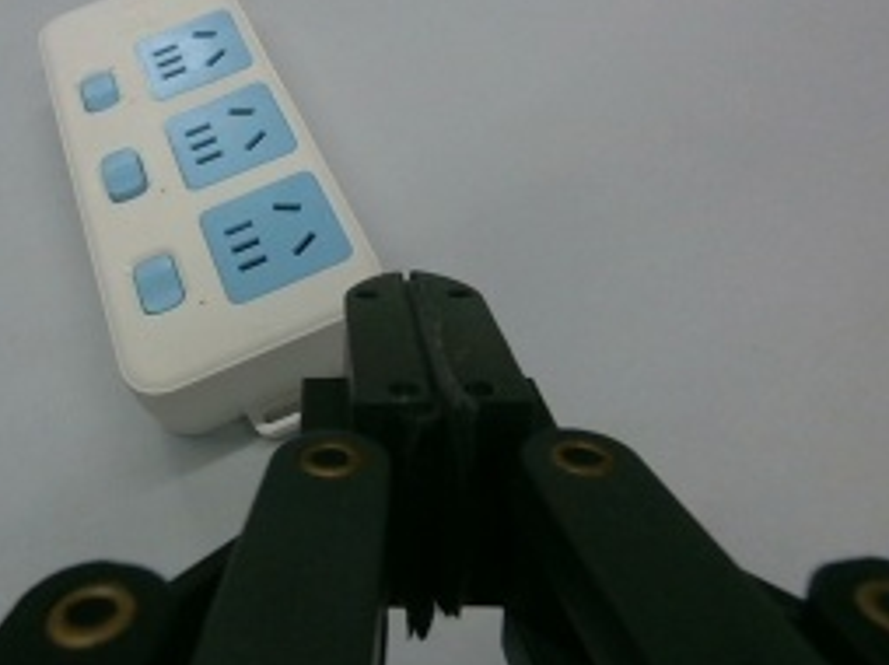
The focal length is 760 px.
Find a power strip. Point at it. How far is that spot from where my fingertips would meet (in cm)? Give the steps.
Where the fingertips would meet: pixel (415, 327), depth ≈ 11.2 cm
Power strip: pixel (204, 197), depth ≈ 21.3 cm
Ahead = object depth - fingertip depth = 21.3 - 11.2 = 10.1 cm
Right of the fingertips ≈ -4.9 cm
Down from the fingertips ≈ -3.0 cm
Total distance = sqrt(ahead^2 + right^2 + down^2) = sqrt(10.1^2 + (-4.9)^2 + (-3.0)^2) = 11.6 cm
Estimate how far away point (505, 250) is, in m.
0.224
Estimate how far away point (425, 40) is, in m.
0.280
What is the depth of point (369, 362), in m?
0.090
